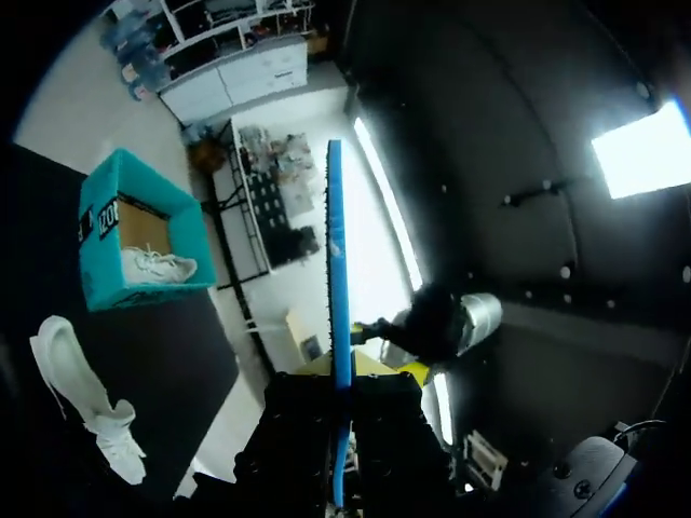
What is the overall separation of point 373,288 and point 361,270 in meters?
0.32

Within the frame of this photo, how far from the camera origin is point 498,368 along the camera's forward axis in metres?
2.73

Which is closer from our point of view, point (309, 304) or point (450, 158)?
point (450, 158)

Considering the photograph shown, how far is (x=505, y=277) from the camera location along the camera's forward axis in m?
2.27

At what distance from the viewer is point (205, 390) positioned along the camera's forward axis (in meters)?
0.52

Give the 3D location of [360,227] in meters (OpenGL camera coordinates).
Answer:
(0.189, 0.552, -3.248)

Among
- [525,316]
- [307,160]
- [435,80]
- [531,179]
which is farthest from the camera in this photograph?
[307,160]

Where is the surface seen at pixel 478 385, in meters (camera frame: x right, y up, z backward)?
(2.339, -2.136, -3.138)

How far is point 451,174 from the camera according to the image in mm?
2571

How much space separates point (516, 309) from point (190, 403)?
8.469 feet

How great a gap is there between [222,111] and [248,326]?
3134 mm

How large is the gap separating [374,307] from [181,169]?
126.42 inches

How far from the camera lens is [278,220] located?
2.67 metres

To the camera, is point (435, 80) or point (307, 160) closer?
point (435, 80)

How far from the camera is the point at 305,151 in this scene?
317.4 centimetres

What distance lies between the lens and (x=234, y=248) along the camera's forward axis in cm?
295.3

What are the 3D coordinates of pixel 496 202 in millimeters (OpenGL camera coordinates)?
(1651, 700, -2065)

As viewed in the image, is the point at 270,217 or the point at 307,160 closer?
the point at 270,217

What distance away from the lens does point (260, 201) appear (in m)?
2.64

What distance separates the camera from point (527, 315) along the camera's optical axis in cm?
169.1

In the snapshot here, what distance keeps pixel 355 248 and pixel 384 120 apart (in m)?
2.07

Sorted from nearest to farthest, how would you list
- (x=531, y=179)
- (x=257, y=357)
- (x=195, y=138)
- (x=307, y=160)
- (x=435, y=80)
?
(x=531, y=179) < (x=435, y=80) < (x=195, y=138) < (x=257, y=357) < (x=307, y=160)

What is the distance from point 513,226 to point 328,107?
10.646 ft
